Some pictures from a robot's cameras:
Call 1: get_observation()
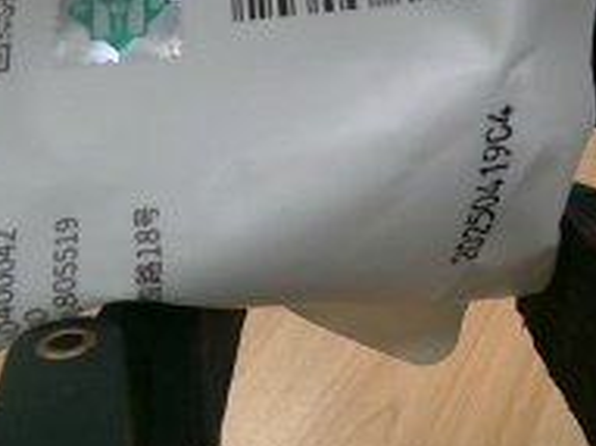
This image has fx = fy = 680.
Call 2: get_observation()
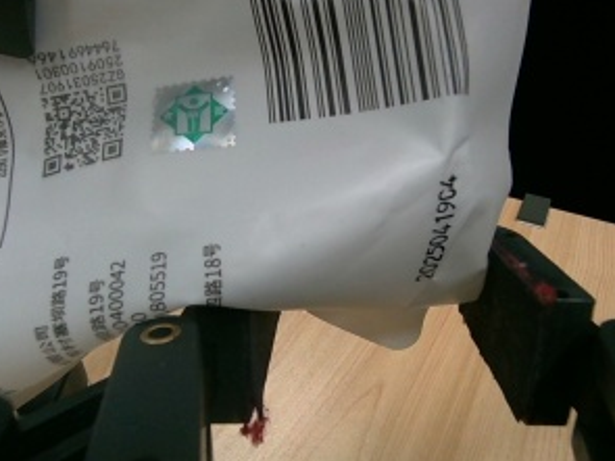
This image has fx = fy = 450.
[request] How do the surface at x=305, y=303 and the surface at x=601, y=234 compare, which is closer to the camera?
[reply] surface at x=305, y=303
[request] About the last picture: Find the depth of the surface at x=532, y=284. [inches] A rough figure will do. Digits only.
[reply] 3
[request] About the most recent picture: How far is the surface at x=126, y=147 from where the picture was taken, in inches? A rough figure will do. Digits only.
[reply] 3
